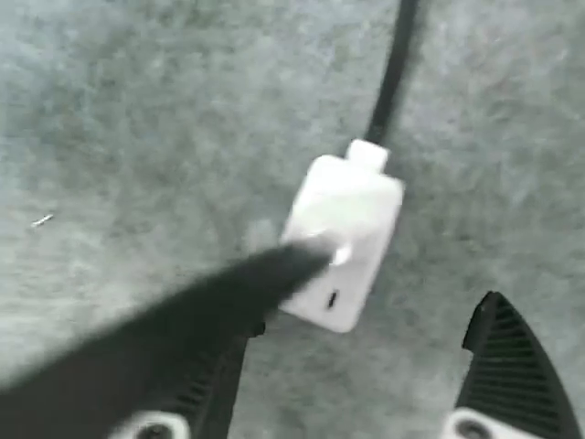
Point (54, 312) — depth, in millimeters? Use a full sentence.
Point (54, 312) is at a depth of 161 mm.

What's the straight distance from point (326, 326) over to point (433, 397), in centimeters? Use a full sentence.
Measured point to point, point (326, 326) and point (433, 397) are 4.9 cm apart.

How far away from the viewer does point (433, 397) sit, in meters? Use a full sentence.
Measured from the camera, point (433, 397) is 0.138 m away.

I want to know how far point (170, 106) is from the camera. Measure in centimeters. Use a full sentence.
The distance between the lens and point (170, 106) is 14.2 cm.

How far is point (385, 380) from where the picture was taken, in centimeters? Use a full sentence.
Point (385, 380) lies at roughly 14.0 cm from the camera.

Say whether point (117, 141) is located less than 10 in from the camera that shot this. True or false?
True

